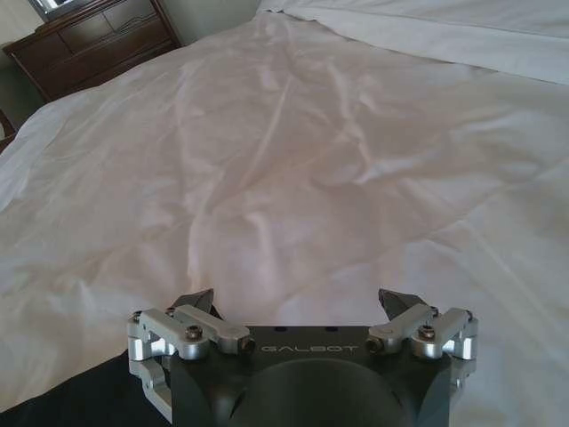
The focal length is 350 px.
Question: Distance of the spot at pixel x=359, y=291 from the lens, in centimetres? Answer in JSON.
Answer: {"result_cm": 27.8}

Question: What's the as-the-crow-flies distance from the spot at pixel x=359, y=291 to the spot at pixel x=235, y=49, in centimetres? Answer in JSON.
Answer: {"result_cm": 88.2}

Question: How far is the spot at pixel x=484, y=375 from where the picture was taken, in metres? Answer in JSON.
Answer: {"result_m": 0.211}

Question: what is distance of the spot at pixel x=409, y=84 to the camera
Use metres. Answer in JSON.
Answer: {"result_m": 0.488}

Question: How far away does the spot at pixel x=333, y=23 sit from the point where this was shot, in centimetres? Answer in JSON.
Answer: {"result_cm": 79.2}

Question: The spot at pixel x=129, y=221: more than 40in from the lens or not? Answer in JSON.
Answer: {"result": false}

